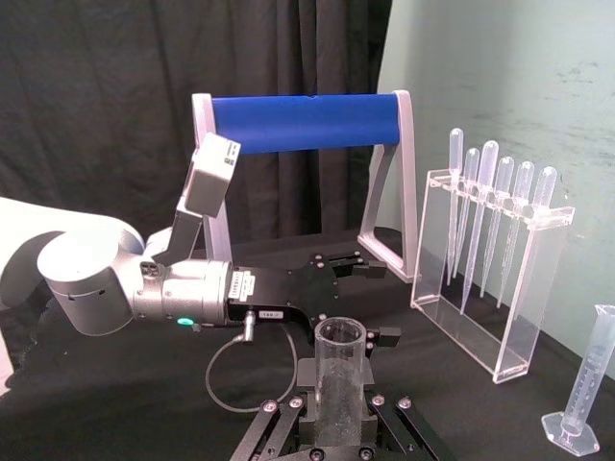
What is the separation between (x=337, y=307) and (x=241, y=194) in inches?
32.26

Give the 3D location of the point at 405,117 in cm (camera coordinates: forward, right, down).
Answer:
(54.7, 13.8, -17.3)

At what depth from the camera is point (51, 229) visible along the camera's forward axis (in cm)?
35.5

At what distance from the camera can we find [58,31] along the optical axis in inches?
39.75

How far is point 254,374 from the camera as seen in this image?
41.6 cm

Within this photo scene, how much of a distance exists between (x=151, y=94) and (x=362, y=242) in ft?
2.551

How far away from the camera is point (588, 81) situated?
65.0 centimetres

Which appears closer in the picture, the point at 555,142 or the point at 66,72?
the point at 555,142

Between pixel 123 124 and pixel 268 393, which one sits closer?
pixel 268 393

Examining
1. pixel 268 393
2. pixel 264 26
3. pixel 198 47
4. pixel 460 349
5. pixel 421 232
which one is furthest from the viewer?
pixel 198 47

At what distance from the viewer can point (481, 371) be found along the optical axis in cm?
41.6

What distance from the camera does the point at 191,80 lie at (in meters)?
1.075

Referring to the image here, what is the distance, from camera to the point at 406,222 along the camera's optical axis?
57.9 cm

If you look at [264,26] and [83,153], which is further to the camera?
[83,153]

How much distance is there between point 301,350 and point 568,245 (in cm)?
58.8

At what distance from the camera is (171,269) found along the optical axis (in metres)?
0.336

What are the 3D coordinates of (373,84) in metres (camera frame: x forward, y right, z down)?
(1.075, 0.178, -0.436)

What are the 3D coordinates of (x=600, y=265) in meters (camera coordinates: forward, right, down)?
(0.671, 0.518, 0.052)

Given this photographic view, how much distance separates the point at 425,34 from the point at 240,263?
2.828ft

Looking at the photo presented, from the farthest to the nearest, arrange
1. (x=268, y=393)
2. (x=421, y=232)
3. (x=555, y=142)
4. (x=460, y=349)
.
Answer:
1. (x=555, y=142)
2. (x=421, y=232)
3. (x=460, y=349)
4. (x=268, y=393)

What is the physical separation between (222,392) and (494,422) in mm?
269

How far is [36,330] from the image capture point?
1.614 feet

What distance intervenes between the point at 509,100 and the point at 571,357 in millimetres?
591
